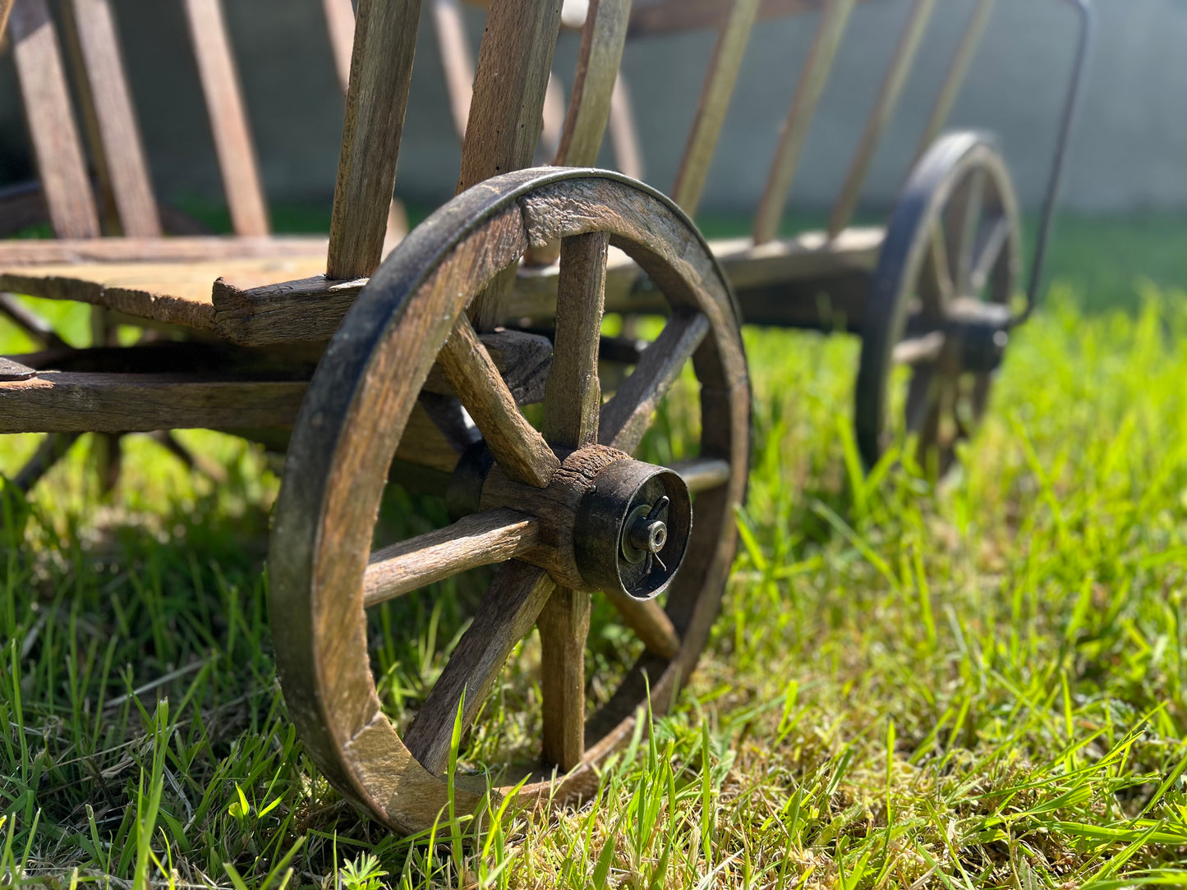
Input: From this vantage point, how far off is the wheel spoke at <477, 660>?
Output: 912 mm
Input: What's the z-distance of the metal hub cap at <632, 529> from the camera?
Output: 934 mm
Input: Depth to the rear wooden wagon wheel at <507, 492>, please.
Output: 943 mm
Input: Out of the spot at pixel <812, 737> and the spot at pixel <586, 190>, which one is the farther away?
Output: The spot at pixel <812, 737>
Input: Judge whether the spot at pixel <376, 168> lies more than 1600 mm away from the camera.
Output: Nope
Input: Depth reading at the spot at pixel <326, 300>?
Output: 897 mm
